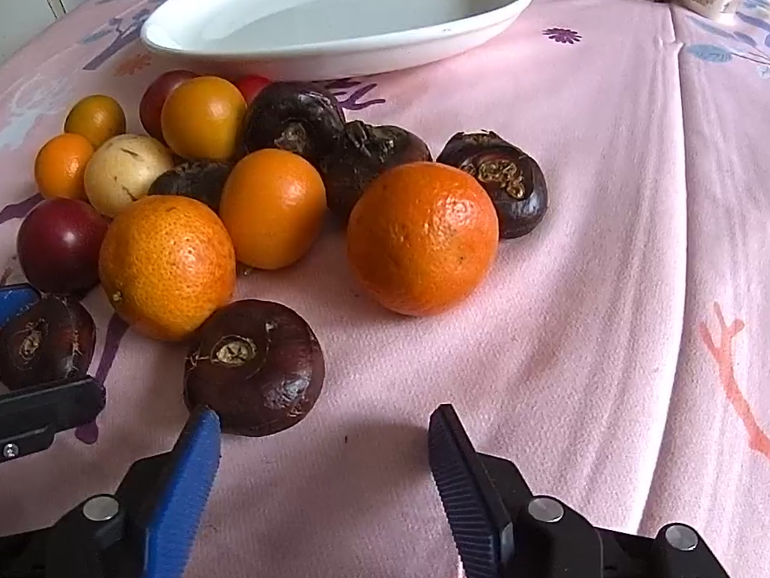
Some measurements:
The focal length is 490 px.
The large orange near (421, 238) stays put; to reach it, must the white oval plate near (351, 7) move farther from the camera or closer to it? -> closer
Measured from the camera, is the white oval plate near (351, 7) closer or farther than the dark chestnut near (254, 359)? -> farther
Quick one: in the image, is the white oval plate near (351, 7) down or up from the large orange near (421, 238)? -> up
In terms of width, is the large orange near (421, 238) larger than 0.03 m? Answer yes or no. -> yes
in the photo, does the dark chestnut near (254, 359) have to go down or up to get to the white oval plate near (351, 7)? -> up
